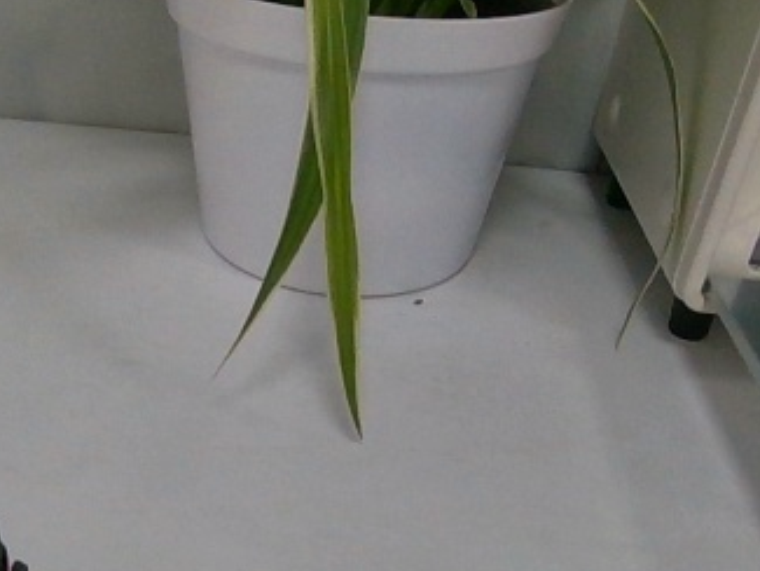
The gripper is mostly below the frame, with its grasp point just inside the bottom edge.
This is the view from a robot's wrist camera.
The gripper's remaining advance to be level with the oven near <758, 31> is 27.3 centimetres.
The left/right gap between the gripper fingers and the oven near <758, 31> measures 16.1 centimetres to the right.
